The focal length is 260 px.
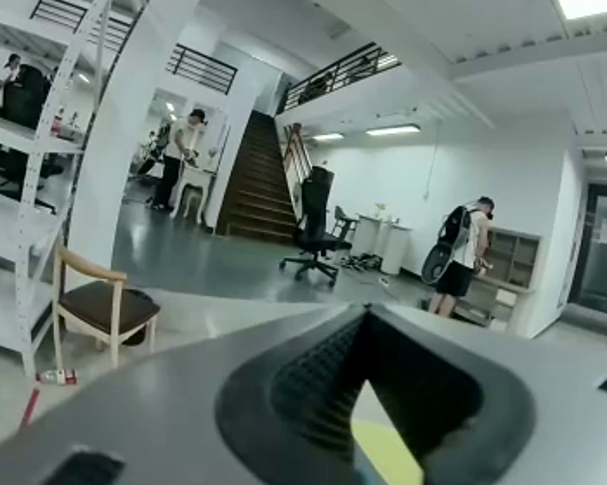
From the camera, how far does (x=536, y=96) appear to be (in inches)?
67.83

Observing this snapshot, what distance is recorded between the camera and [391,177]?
12.463 ft

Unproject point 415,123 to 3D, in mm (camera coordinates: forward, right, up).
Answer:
(3189, 1560, 1661)

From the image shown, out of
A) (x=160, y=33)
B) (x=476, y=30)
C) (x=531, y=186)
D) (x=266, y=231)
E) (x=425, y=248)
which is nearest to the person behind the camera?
(x=160, y=33)

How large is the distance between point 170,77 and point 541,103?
5850 millimetres

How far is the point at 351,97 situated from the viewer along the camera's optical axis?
3.256 metres

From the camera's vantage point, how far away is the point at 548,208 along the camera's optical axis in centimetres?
194.2

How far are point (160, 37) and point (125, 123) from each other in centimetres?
51.7

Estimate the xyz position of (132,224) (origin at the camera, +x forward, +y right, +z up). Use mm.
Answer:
(2489, -1700, 118)

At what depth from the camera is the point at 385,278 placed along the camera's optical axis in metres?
3.117

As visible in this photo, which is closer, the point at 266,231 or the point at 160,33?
the point at 160,33

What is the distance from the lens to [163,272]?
1.807 m

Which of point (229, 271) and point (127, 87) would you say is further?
point (229, 271)

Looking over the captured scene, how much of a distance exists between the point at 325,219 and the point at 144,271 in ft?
5.058

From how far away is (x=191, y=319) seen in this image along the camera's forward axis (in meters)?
1.648

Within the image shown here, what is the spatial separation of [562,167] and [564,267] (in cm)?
158.0

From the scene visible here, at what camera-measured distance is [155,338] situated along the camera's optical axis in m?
1.482
